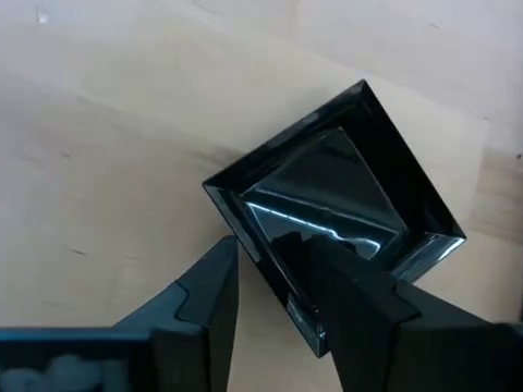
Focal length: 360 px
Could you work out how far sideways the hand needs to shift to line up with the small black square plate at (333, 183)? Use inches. Should be 0.7 inches to the right.
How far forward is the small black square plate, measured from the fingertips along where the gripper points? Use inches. 0.6 inches ahead.
